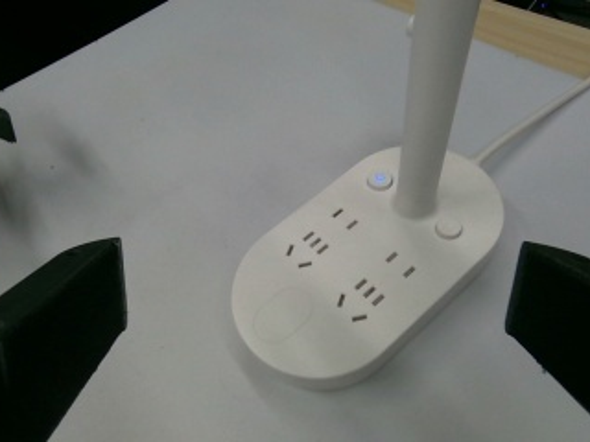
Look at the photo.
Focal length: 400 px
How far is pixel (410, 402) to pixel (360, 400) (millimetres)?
Approximately 26 mm
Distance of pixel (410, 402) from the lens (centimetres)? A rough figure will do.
Approximately 21 cm
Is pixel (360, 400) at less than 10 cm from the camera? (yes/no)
No
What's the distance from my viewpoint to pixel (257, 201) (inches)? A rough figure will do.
Approximately 12 in
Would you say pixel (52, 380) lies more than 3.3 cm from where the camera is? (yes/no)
Yes
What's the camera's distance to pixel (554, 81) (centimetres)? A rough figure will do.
Approximately 33 cm
